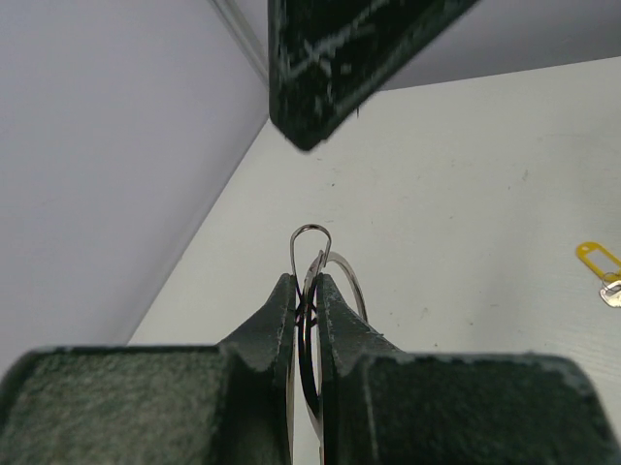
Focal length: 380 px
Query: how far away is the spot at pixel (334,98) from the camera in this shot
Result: 3.3 in from the camera.
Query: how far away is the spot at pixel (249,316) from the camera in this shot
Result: 3.9 in from the camera.
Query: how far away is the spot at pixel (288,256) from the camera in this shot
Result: 22.4 in from the camera.
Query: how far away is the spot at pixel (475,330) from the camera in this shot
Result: 15.1 in from the camera.
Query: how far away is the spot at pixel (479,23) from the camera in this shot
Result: 22.4 in from the camera.
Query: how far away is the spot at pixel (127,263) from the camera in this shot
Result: 25.6 in from the camera.
